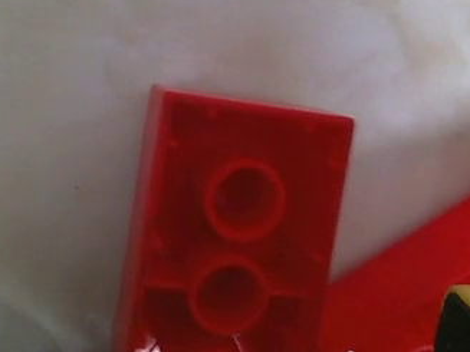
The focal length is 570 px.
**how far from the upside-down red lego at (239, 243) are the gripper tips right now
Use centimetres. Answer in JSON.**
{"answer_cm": 1.2}

